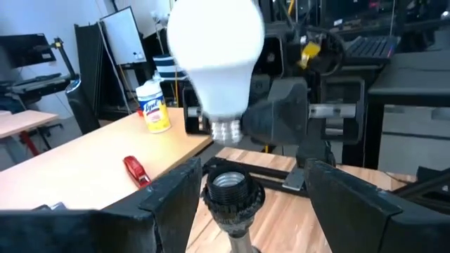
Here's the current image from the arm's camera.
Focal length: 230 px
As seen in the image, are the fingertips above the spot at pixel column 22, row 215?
yes
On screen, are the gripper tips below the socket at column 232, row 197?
no
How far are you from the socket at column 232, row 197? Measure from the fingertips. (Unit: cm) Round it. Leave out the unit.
5
